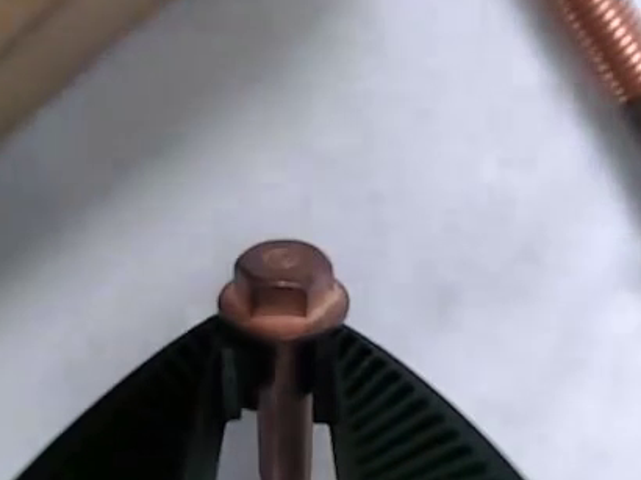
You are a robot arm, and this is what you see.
Q: How far away from the viewer does the surface at [318, 69] sit?
A: 12.2 cm.
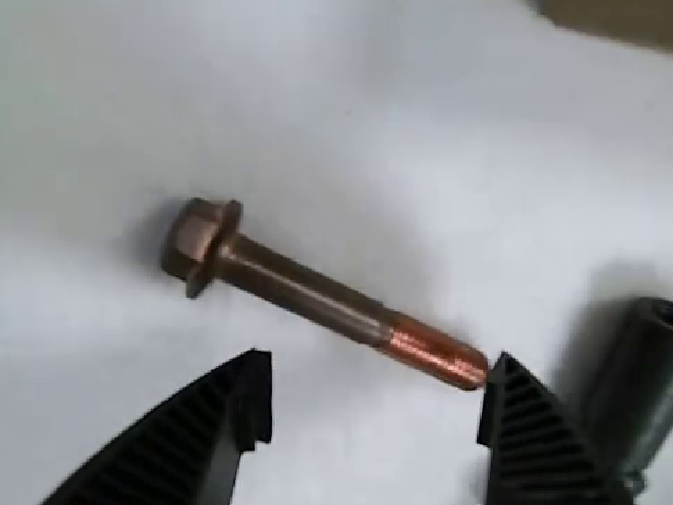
Q: How far away from the viewer does the surface at [493, 74] sit?
A: 12.1 cm.
